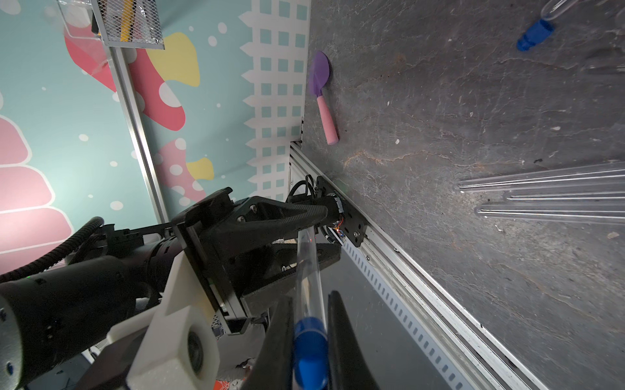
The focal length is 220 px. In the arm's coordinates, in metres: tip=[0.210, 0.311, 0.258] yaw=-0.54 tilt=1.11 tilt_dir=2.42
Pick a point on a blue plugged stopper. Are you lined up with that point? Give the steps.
Blue plugged stopper: at (309, 348)
Where the gripper would land if it went straight down: (553, 210)
Error right in the picture ≈ 0.023 m, after correcting for the viewing angle (in raw pixels, the point is left of the landing spot)
Error up in the picture ≈ 0.014 m, after correcting for the viewing angle (in raw pixels, the point is below the landing spot)
Picture right, in the arm's axes = (cos(yaw), sin(yaw)) = (cos(-0.54), sin(-0.54)) = (0.858, -0.514)
Picture up, in the arm's axes = (-sin(yaw), cos(yaw)) = (0.514, 0.858)
Move = error right × picture right + error up × picture up = 0.023 × (0.858, -0.514) + 0.014 × (0.514, 0.858) = (0.027, 0.000) m
New position = tip + move = (0.210, 0.311) + (0.027, 0.000) = (0.237, 0.311) m
Length of the move = √(0.027² + 0.000²) = 0.027 m
Lined up (within 0.02 m)? 0.027 ≥ 0.02, so no
